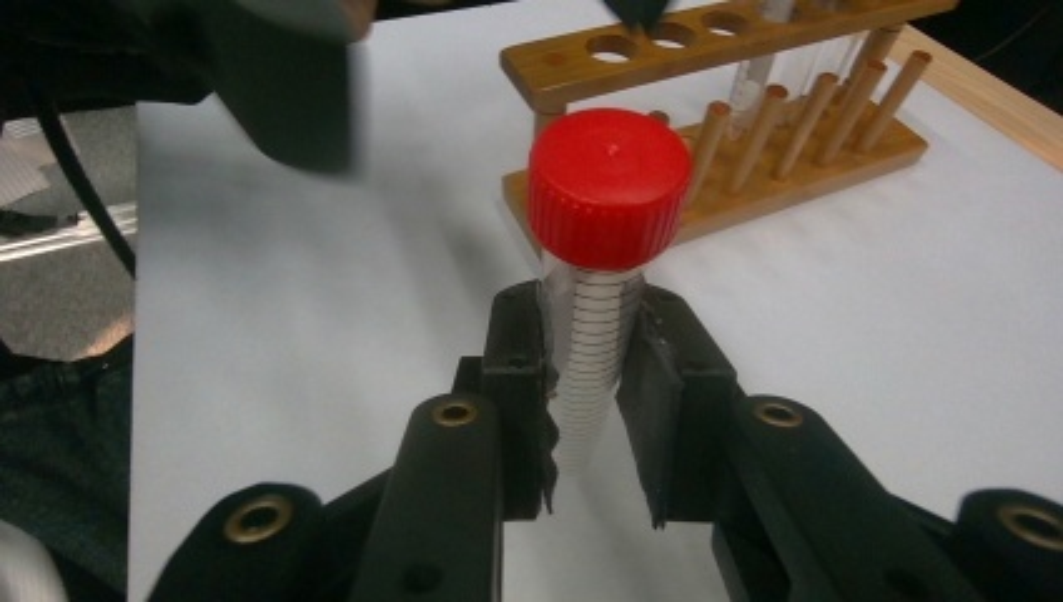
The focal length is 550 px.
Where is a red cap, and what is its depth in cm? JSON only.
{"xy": [610, 156], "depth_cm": 6.0}
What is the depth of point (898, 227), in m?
0.291
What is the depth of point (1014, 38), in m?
1.160
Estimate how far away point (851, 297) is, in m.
0.261
